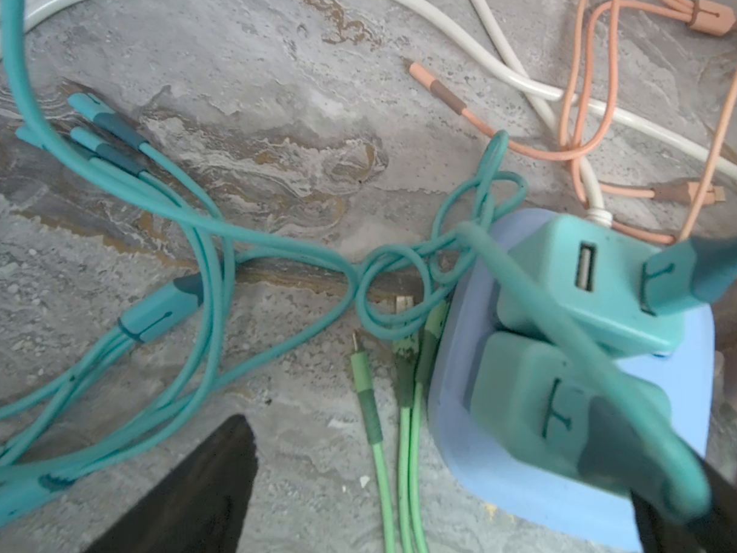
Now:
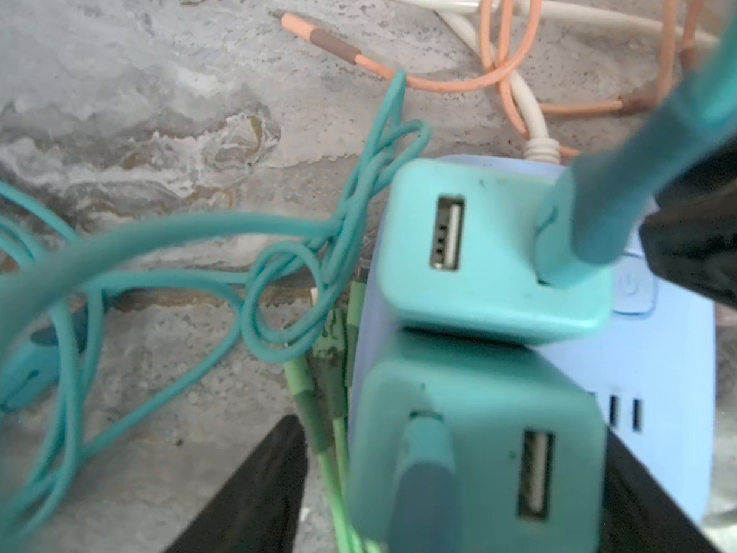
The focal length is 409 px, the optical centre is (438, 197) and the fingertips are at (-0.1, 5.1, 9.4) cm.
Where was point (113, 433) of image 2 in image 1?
[219, 381]
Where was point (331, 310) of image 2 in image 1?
[432, 308]
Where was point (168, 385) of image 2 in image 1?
[266, 350]
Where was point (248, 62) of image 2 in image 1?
[369, 99]
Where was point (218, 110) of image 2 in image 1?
[340, 132]
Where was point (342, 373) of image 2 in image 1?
[414, 371]
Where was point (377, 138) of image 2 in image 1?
[488, 182]
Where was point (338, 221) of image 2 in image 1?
[439, 244]
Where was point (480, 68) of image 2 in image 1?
[552, 146]
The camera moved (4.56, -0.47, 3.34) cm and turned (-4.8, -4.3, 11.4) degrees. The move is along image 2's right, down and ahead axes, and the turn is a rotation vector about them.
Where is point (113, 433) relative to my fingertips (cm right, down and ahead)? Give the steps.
In image 1: (219, 381)
Lens distortion: small
Corrected for the turn = (219, 381) rotated by (4.8, 4.3, -11.4) degrees = (298, 370)
Disparity in x = 298 - 113 = 185 px
Pixels from centre = 298 - 438 = -140 px
Depth = (focal length · move right - pixels from centre · move ahead) / disparity = (409 · 4.56 - (-140) · 3.34) / 185 = (1865.04 - (-467.6)) / 185 = 2332.64 / 185 = 12.6 cm
Right of the camera ≈ -10.1 cm
Down from the camera ≈ 6.8 cm
Offset = (right, down, depth) - fingertips = (-10.1, 6.8, 12.6) - (-0.1, 5.1, 9.4) = (-10.0, 1.7, 3.2) cm
Between the fingers? no
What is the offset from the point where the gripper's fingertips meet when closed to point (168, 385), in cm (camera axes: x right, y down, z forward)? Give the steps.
In image 1: (266, 350)
Lens distortion: small
Corrected for the turn = (266, 350) rotated by (4.8, 4.3, -11.4) degrees = (333, 335)
Disparity in x = 333 - 168 = 165 px
Pixels from centre = 333 - 438 = -105 px
Depth = (focal length · move right - pixels from centre · move ahead) / disparity = (409 · 4.56 - (-105) · 3.34) / 165 = (1865.04 - (-350.7)) / 165 = 2215.74 / 165 = 13.4 cm
Right of the camera ≈ -8.8 cm
Down from the camera ≈ 5.8 cm
Offset = (right, down, depth) - fingertips = (-8.8, 5.8, 13.4) - (-0.1, 5.1, 9.4) = (-8.7, 0.7, 4.0) cm
Between the fingers? no
